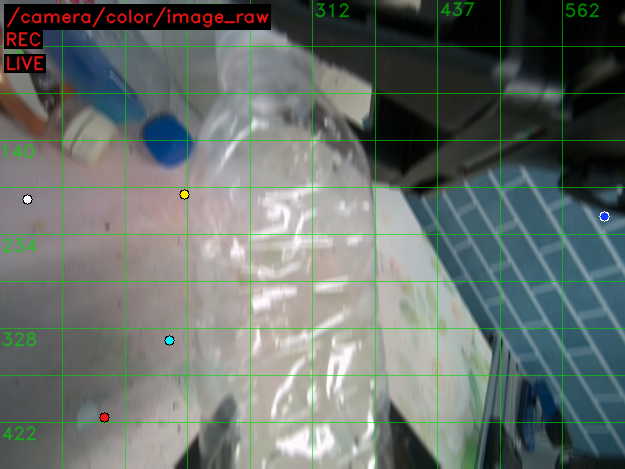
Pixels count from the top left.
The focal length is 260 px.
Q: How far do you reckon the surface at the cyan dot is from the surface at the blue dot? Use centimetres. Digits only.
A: 63.0
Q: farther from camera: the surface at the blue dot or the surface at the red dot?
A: surface at the blue dot
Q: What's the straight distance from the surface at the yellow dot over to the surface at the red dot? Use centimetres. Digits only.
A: 15.4
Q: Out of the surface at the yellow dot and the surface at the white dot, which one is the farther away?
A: surface at the yellow dot
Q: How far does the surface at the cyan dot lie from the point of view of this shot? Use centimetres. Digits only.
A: 16.9
